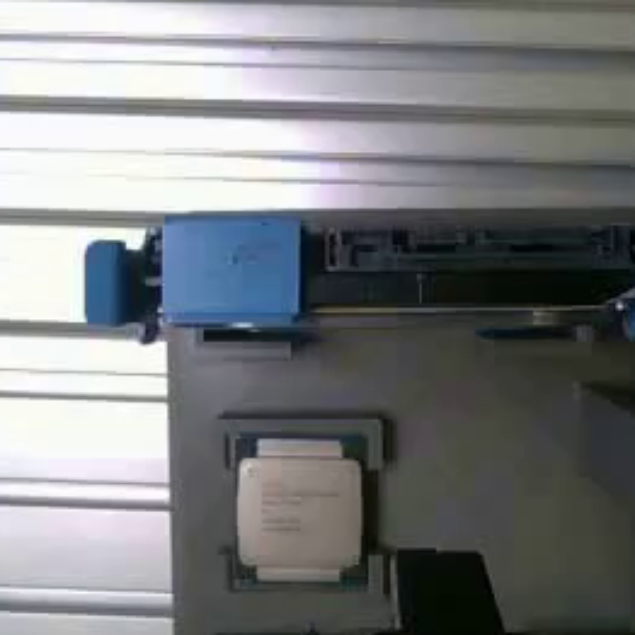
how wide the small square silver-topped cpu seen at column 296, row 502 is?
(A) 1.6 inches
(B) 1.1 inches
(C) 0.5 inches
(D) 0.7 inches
A
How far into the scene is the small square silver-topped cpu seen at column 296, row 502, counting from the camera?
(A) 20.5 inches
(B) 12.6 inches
B
